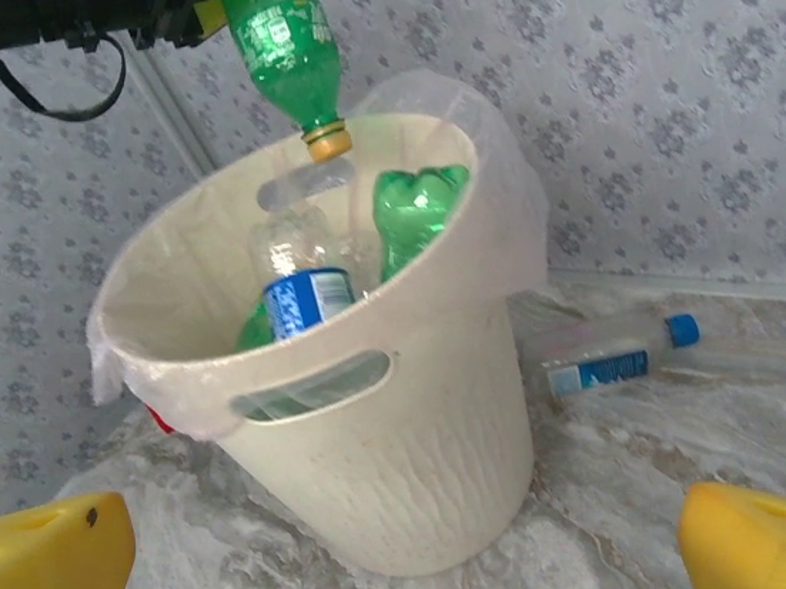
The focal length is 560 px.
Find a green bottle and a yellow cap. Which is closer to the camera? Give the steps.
Green bottle: pixel (278, 26), depth ≈ 33.7 cm
Yellow cap: pixel (330, 140), depth ≈ 37.1 cm
Depths: 33.7 < 37.1
Closer: green bottle
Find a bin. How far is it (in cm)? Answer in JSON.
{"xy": [405, 474], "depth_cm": 35.4}
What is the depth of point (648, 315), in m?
0.567
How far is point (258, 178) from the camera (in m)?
0.471
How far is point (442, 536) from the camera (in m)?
0.421
